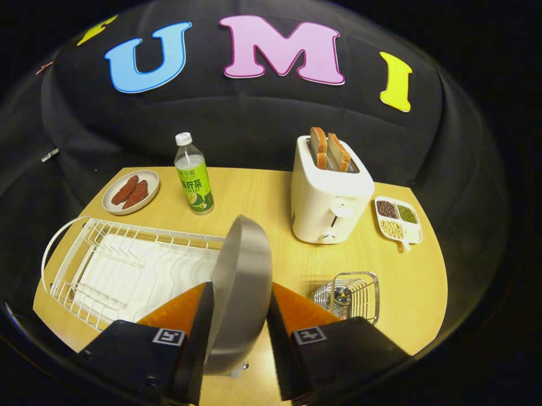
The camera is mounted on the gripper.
How far away from the viewer does the green-labelled bottle near (x=194, y=175) sit (millimeters)? No need to be exact. Number only.
320
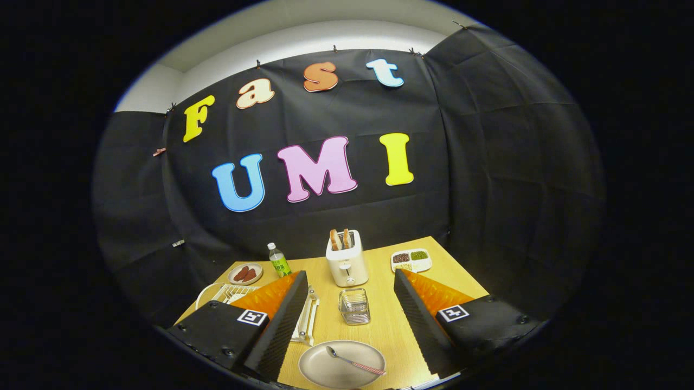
How far away from the viewer does the white toaster near (x=347, y=259) sit (millimeters)? No need to be exact. Number only.
529
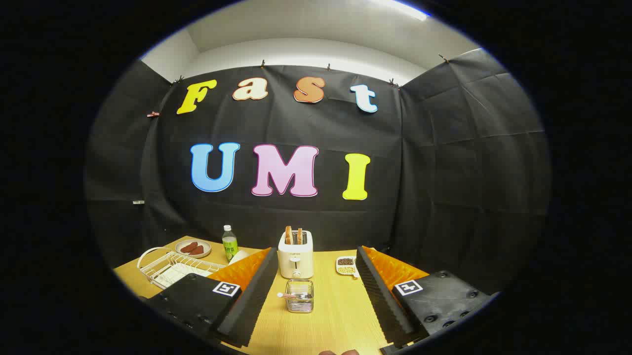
How far away from the viewer does the spot at (x=424, y=179) sit (millimeters)? No need to be exact. Number only.
864
